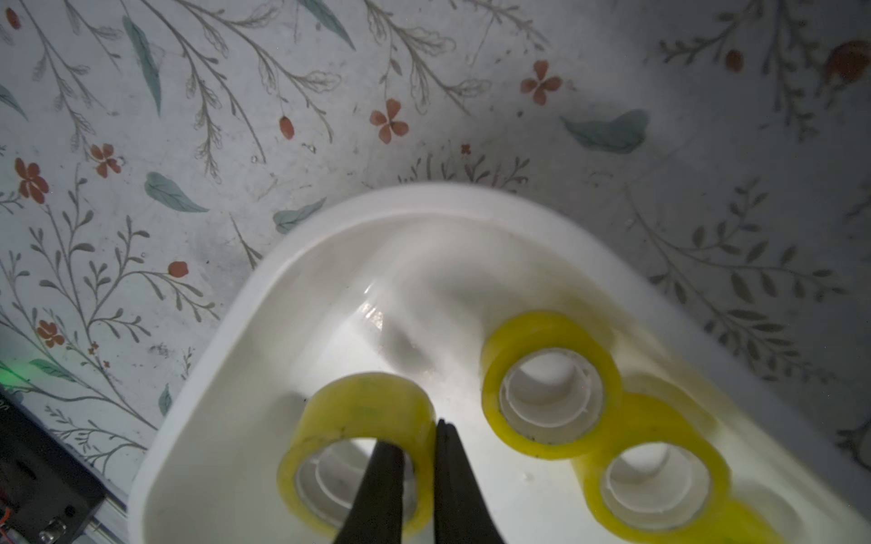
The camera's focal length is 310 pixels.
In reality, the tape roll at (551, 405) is 5 centimeters wide.
